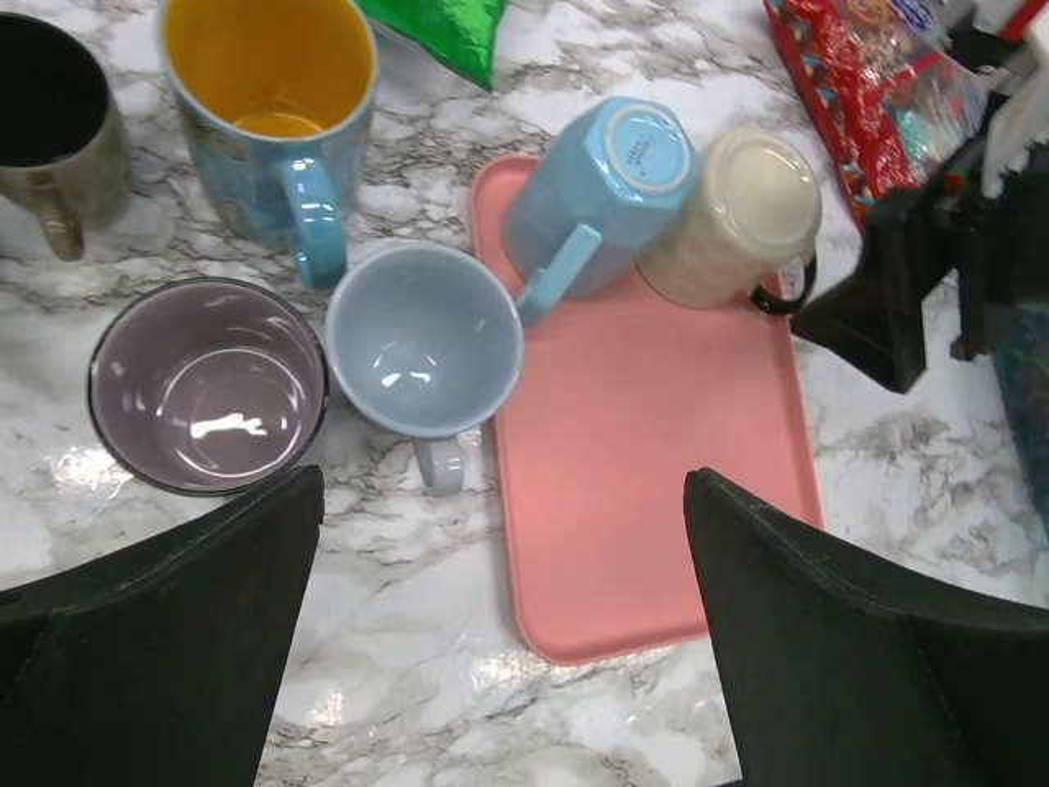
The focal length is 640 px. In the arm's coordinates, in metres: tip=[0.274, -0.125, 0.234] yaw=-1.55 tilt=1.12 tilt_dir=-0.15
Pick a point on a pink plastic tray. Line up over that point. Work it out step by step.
Pink plastic tray: pixel (643, 389)
Going straight down, the gripper lands at: (388, 517)
Gap right in the picture: about 0.157 m
Gap up in the picture: about 0.083 m
Picture right, in the arm's axes = (cos(yaw), sin(yaw)) = (cos(-1.55), sin(-1.55)) = (0.021, -1.000)
Picture up, in the arm's axes = (-sin(yaw), cos(yaw)) = (1.000, 0.021)
Move = gap right * picture right + gap up * picture up = 0.157 * (0.021, -1.000) + 0.083 * (1.000, 0.021) = (0.086, -0.155) m
Goal = tip + move = (0.274, -0.125) + (0.086, -0.155) = (0.360, -0.280) m
Length of the move = sqrt(0.086^2 + (-0.155)^2) = 0.177 m
Lined up to begin with (within 0.02 m)? 0.177 >= 0.02, so no
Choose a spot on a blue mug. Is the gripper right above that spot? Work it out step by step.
Blue mug: pixel (610, 187)
Going straight down, the gripper lands at: (388, 517)
Gap right in the picture: about 0.083 m
Gap up in the picture: about 0.150 m
Picture right, in the arm's axes = (cos(yaw), sin(yaw)) = (cos(-1.55), sin(-1.55)) = (0.021, -1.000)
Picture up, in the arm's axes = (-sin(yaw), cos(yaw)) = (1.000, 0.021)
Move = gap right * picture right + gap up * picture up = 0.083 * (0.021, -1.000) + 0.150 * (1.000, 0.021) = (0.152, -0.080) m
Goal = tip + move = (0.274, -0.125) + (0.152, -0.080) = (0.426, -0.205) m
Length of the move = sqrt(0.152^2 + (-0.080)^2) = 0.172 m
Lined up (within 0.02 m)? 0.172 >= 0.02, so no
